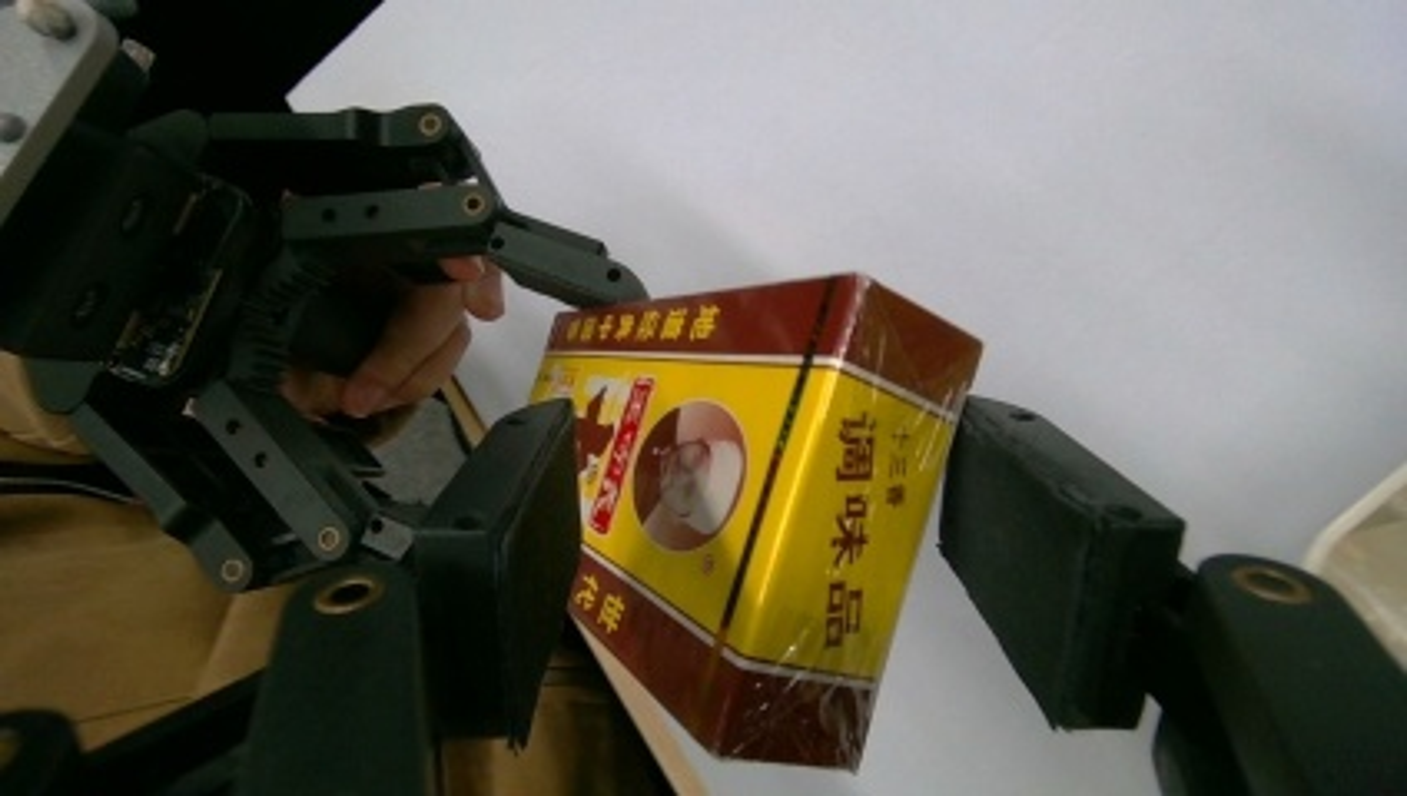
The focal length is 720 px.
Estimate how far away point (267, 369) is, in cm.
17.0
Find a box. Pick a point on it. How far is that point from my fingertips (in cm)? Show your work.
Where the fingertips would meet: at (759, 440), depth ≈ 11.2 cm
Box: at (768, 396), depth ≈ 9.7 cm
Forward = object depth - fingertip depth = 9.7 - 11.2 = -1.5 cm
Right of the fingertips ≈ 0.0 cm
Down from the fingertips ≈ -0.7 cm
Total distance = sqrt(forward^2 + right^2 + down^2) = sqrt((-1.5)^2 + 0.0^2 + (-0.7)^2) = 1.7 cm
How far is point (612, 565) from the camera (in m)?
0.12
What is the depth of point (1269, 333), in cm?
22.8
